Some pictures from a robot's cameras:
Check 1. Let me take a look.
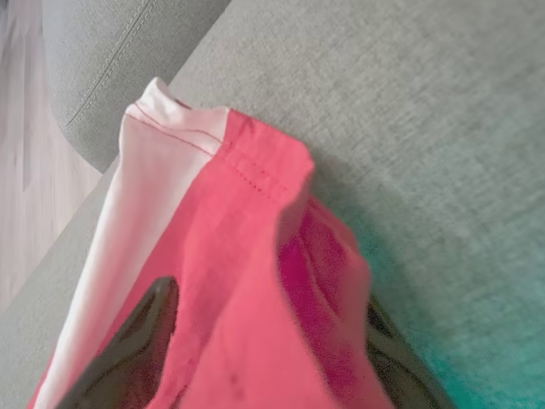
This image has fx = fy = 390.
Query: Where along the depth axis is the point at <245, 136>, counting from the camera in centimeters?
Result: 13.0
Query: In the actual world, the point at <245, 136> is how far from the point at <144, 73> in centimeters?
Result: 28.8
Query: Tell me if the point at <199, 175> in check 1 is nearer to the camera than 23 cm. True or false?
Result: true
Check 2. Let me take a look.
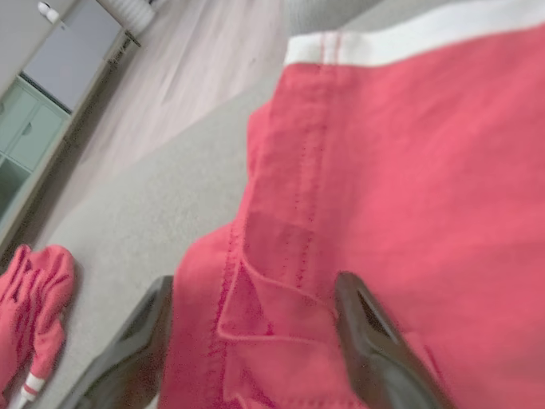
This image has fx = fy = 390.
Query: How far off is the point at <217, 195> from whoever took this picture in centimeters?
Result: 25.0
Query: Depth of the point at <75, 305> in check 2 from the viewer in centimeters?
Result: 29.9
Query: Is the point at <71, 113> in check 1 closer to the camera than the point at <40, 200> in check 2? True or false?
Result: true
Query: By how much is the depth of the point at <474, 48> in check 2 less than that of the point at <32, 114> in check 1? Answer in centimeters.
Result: 164.0
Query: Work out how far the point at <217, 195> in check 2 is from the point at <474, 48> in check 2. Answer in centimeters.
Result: 16.4
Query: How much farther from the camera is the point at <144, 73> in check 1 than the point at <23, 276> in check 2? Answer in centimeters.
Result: 5.8
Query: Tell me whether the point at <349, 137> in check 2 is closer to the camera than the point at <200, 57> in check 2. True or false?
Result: true
